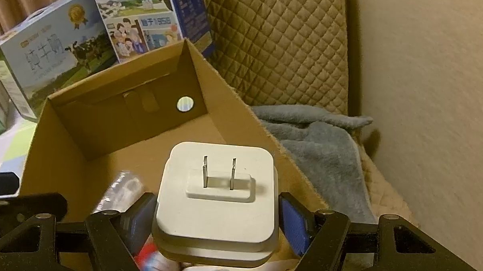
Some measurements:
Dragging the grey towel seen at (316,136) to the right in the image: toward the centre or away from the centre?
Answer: away from the centre
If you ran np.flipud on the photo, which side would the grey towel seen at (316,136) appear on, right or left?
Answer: right
